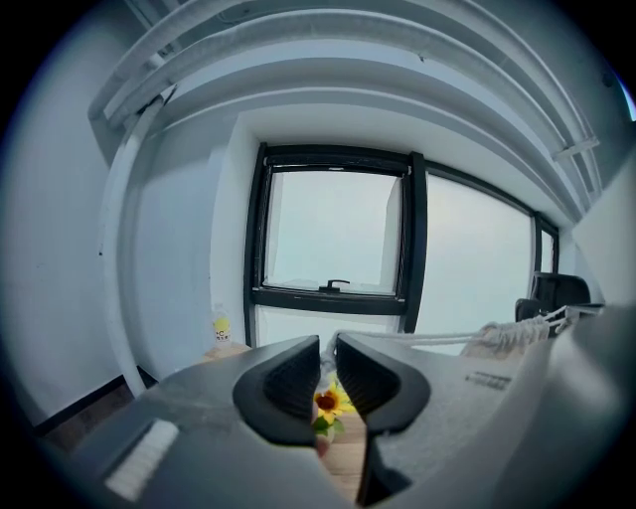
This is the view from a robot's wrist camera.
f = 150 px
### please estimate depth for point [348, 277]
I need it in m. Answer in JSON.
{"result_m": 0.839}

### Give me the range from the camera to point [215, 329]. I need it in m. Answer in JSON.
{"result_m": 0.486}

### From the camera, how far is point [372, 174]? I need it in m. Answer in JSON.
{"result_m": 0.785}

### Please report the distance between the lens and point [201, 202]. I need it in m. Answer in JSON.
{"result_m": 0.498}

